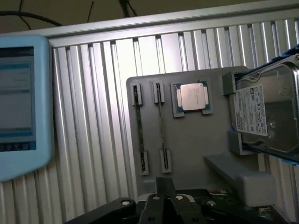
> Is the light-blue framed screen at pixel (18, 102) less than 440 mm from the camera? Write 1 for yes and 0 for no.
1
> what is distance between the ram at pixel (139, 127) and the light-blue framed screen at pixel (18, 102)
195 mm
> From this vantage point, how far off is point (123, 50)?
318 mm
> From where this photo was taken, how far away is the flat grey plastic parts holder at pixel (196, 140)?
307 mm
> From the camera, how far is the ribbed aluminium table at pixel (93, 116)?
316 mm
